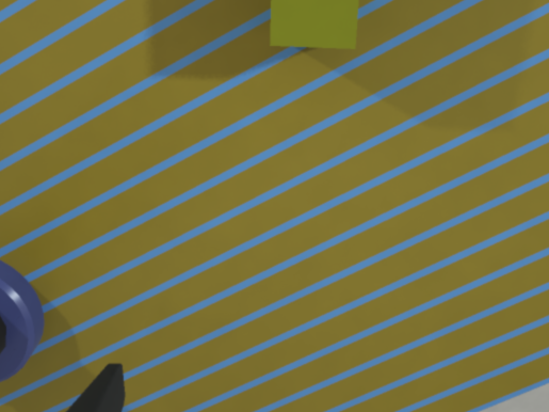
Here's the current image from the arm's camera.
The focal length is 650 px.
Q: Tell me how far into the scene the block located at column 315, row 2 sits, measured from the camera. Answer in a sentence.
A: The block located at column 315, row 2 sits about 31.0 cm away.
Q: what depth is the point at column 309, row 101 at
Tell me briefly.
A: Looks like 37.7 cm.
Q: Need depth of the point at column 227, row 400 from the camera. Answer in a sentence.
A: Its depth is about 45.2 cm.
